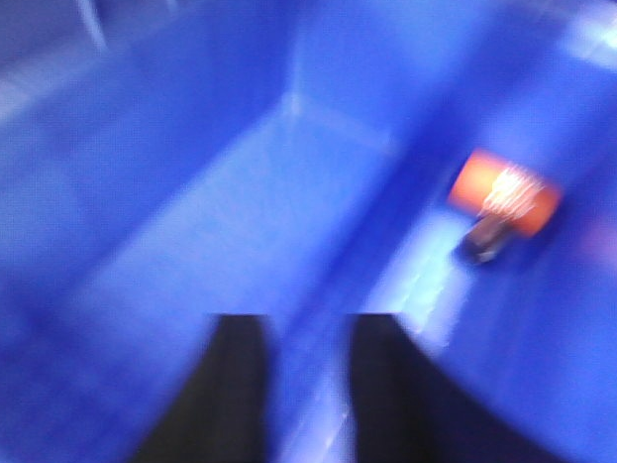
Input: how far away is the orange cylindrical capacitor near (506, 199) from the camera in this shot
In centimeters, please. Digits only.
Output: 42.1
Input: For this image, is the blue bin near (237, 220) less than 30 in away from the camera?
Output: yep
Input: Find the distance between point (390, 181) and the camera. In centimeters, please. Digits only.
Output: 46.1
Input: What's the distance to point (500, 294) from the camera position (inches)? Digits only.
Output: 14.9
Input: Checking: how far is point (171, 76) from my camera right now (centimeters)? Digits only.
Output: 32.6
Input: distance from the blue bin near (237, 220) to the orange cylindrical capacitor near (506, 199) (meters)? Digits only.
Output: 0.226
